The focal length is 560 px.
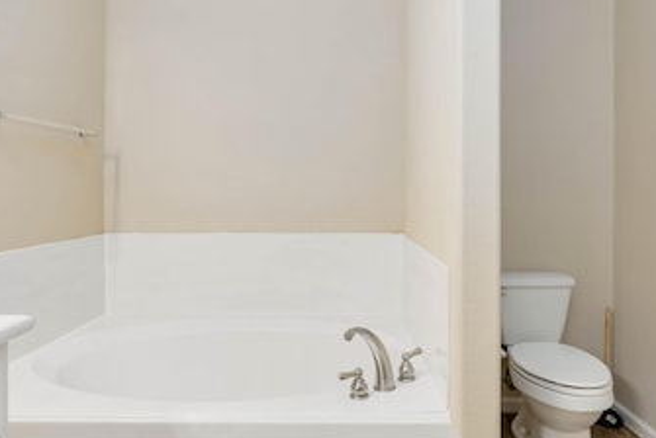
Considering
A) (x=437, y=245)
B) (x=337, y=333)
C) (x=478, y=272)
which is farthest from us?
(x=337, y=333)

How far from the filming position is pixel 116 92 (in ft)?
8.48

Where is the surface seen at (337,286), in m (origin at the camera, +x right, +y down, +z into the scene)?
(0.05, 0.30, 2.58)

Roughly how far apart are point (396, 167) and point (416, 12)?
700 millimetres

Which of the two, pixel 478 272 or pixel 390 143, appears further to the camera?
pixel 390 143

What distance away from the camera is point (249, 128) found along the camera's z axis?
2.59 m

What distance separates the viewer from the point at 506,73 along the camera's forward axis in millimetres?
2622

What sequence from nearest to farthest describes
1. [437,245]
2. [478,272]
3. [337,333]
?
[478,272] → [437,245] → [337,333]

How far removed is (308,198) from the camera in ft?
8.53

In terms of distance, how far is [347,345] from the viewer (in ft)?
7.45

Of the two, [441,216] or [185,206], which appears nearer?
[441,216]

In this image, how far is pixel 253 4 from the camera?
255 centimetres

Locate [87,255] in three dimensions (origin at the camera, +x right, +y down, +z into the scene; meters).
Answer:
(-1.01, 0.15, 2.40)

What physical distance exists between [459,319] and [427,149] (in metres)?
0.68

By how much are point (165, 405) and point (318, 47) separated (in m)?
1.68

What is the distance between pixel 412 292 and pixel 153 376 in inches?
42.5

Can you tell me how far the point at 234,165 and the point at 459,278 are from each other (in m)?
1.43

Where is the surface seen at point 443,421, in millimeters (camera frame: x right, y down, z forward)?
(312, 543, 1533)

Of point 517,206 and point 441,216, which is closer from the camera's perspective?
point 441,216

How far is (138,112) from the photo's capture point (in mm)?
2586

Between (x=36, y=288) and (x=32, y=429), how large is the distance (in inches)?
25.3

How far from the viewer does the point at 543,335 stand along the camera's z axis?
2.46m

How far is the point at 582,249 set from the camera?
2.66m
